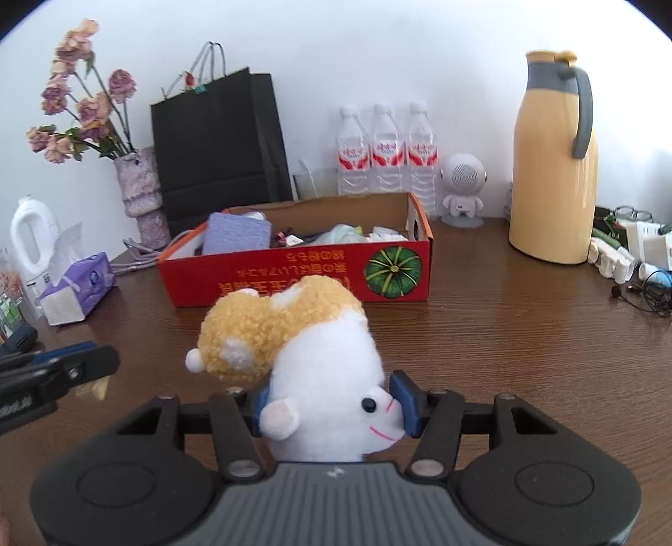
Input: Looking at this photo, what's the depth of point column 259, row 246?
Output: 0.437 metres
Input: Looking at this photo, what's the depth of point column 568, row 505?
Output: 0.036 metres
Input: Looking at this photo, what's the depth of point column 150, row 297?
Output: 0.426 metres
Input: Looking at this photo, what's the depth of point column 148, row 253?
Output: 0.582 metres
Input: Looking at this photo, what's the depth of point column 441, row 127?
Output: 0.505 metres
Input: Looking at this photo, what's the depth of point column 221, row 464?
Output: 0.056 metres
